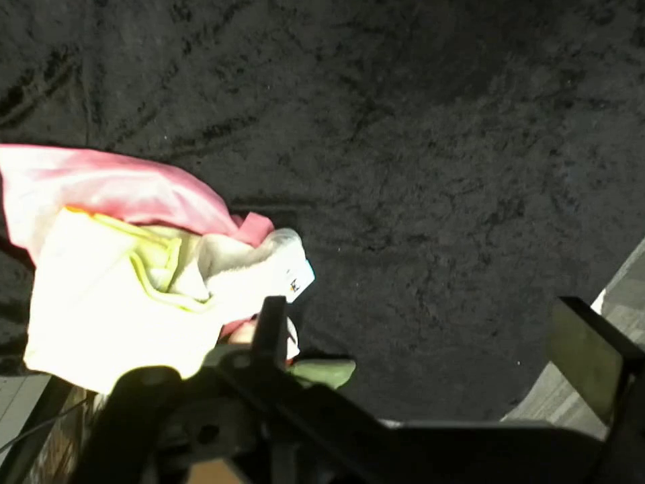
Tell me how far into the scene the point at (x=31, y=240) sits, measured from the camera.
0.493 m.

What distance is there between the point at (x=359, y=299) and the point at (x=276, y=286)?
0.124 m.

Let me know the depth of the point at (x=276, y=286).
0.489 m.

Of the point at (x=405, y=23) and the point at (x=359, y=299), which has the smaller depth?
The point at (x=405, y=23).

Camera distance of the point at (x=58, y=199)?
0.466 m.

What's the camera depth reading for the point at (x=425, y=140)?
0.462 m.

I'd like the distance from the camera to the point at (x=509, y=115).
0.449 m.

